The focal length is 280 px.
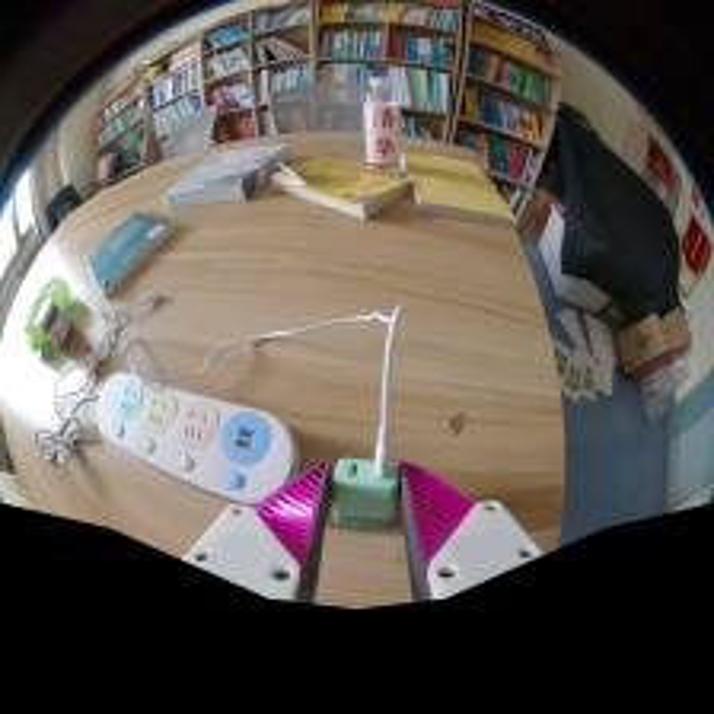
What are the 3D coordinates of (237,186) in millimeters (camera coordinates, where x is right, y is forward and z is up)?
(-206, 378, 291)

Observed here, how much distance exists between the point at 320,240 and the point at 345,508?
0.32m

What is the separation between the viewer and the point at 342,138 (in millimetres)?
594

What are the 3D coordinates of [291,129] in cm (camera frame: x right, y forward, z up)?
(-31.4, 95.4, 107.9)

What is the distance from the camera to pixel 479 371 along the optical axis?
253 mm

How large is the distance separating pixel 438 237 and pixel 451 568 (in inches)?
15.04

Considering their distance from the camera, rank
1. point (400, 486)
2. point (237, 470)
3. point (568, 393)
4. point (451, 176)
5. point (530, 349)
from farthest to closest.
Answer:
point (568, 393), point (451, 176), point (530, 349), point (237, 470), point (400, 486)

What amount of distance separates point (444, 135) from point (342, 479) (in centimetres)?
180.8

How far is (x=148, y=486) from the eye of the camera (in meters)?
0.18

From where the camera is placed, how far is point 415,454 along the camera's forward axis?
0.706ft

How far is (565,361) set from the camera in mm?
1121

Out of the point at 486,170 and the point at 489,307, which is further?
the point at 486,170

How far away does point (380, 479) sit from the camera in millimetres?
135

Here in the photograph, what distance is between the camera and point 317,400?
0.778 feet

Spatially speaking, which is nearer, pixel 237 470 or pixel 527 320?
pixel 237 470

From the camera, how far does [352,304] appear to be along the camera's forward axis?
290 millimetres

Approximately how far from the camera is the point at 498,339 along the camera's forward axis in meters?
0.27

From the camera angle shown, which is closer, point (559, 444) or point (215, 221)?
point (559, 444)

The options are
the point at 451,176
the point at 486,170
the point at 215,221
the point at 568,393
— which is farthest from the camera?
the point at 486,170

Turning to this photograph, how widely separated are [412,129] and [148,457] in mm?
1864

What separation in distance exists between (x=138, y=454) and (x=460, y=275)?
1.291 ft

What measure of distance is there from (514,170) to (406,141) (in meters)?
1.27

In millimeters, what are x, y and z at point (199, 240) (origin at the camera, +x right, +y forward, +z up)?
(-246, 354, 180)
